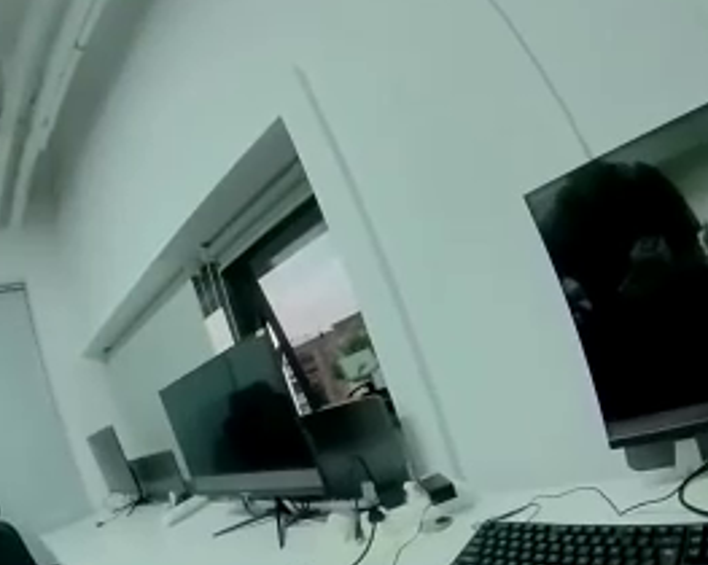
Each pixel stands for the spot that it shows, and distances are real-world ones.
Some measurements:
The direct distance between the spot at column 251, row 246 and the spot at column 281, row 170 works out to 0.33 m.
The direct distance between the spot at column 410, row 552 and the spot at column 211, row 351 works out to 1.31 m.
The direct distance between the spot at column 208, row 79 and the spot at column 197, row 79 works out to 0.07 m.
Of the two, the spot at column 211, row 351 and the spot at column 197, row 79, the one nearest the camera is the spot at column 197, row 79.
